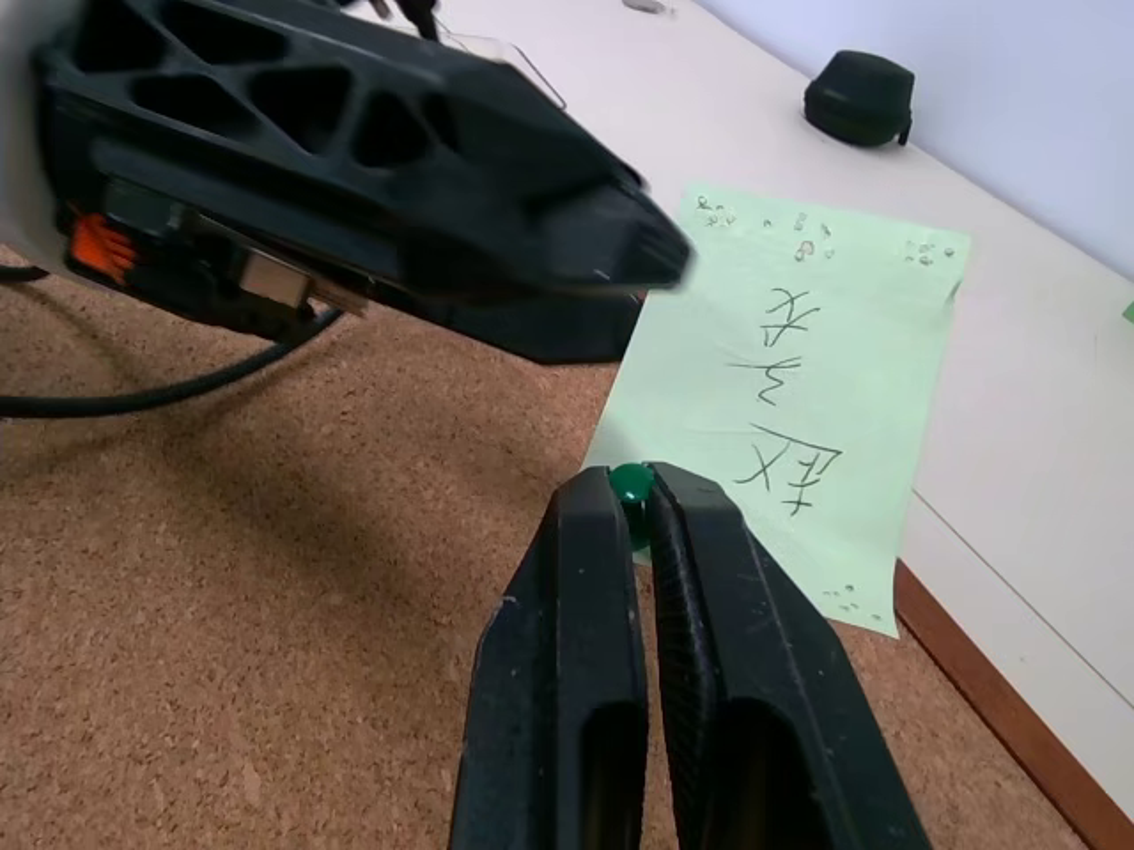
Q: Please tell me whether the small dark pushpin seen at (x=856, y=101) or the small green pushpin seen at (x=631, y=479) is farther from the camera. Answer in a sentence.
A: Comparing how far the small dark pushpin seen at (x=856, y=101) and the small green pushpin seen at (x=631, y=479) are from the camera, the farther is the small dark pushpin.
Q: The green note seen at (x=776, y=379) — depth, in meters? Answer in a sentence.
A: Looking through the camera, the green note seen at (x=776, y=379) is about 0.131 meters away.
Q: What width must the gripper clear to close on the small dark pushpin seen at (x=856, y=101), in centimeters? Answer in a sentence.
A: The span of the small dark pushpin seen at (x=856, y=101) from edge to edge is 9.4 centimeters.
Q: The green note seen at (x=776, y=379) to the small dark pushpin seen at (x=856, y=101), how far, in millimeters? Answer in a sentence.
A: The distance separating the green note seen at (x=776, y=379) and the small dark pushpin seen at (x=856, y=101) is roughly 606 millimeters.
